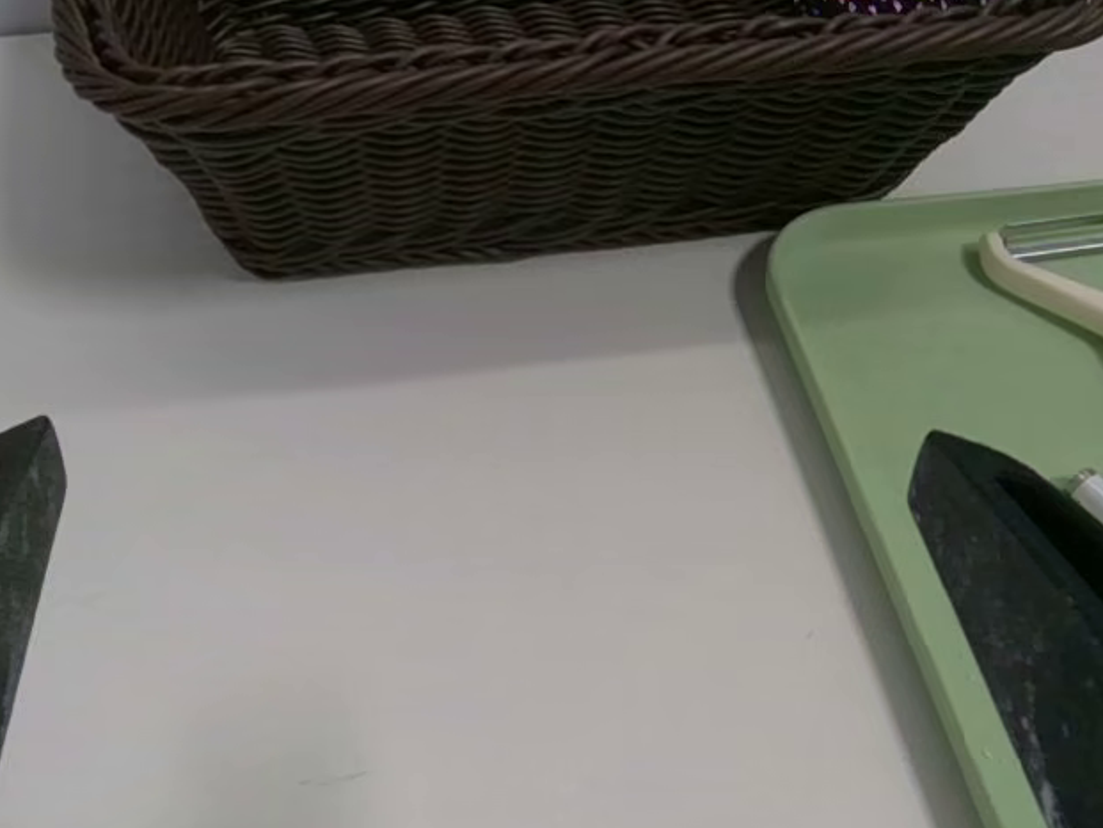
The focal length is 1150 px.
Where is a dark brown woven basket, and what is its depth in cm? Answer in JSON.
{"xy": [455, 55], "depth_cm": 29.4}
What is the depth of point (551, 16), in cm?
45.6
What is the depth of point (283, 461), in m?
0.34
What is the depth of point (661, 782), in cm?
28.1
